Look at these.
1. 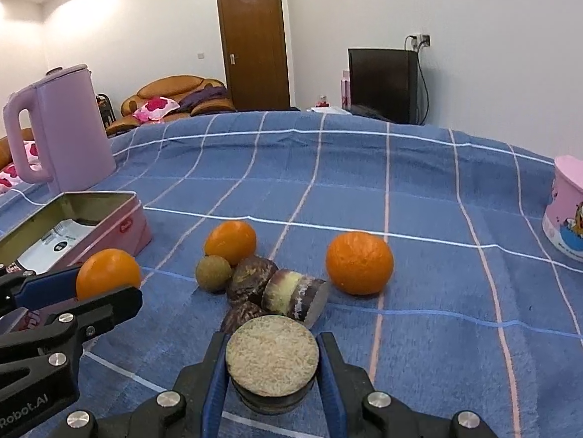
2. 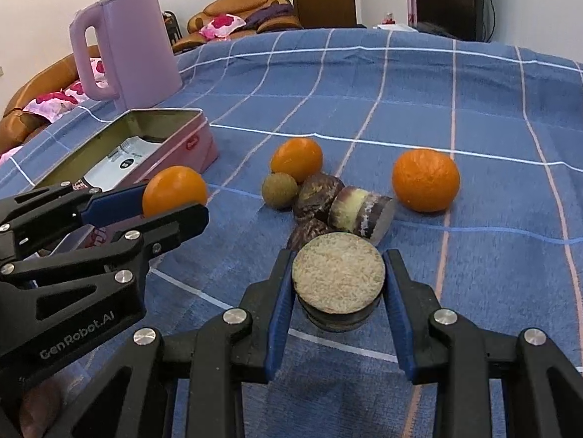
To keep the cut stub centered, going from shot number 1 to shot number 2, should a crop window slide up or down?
Up.
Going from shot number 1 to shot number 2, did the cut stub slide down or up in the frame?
Up.
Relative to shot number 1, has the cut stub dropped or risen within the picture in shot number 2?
Risen.
